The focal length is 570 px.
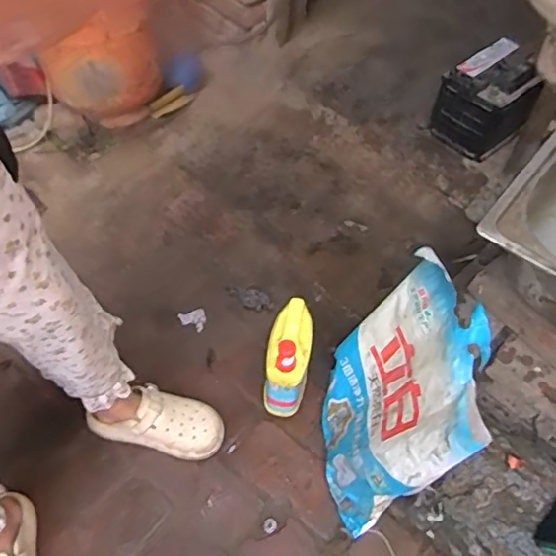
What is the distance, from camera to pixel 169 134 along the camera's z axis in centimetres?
158.4

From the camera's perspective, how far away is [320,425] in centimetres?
106.4

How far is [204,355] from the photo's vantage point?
117.1 centimetres

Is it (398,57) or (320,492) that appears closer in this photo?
(320,492)

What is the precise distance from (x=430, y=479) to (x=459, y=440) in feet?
0.324

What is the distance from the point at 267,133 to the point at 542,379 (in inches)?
40.33

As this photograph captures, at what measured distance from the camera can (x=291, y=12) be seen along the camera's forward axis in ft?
5.435

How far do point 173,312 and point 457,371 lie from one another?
0.648m

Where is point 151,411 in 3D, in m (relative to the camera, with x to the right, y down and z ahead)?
(-0.222, 0.234, 0.999)

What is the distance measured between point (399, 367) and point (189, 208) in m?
0.726

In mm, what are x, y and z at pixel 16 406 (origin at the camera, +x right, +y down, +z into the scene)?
(-484, 238, 1055)

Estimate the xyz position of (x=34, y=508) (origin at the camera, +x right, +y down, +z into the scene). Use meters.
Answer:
(-0.404, 0.383, 0.950)

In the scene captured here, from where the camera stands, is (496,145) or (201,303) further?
(496,145)

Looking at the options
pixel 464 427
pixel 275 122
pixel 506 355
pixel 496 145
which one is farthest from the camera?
pixel 275 122

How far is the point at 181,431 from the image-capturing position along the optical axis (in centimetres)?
100.4

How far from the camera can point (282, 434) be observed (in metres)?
1.059

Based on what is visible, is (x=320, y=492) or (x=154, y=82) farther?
(x=154, y=82)

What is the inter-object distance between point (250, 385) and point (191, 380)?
0.118 m

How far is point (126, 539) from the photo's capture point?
0.949m

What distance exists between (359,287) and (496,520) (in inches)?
22.84

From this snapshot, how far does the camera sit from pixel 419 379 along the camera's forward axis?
0.869m

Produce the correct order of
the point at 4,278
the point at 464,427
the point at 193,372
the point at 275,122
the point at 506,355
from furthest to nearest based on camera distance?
the point at 275,122
the point at 193,372
the point at 506,355
the point at 464,427
the point at 4,278

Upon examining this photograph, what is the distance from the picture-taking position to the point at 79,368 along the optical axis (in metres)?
0.804
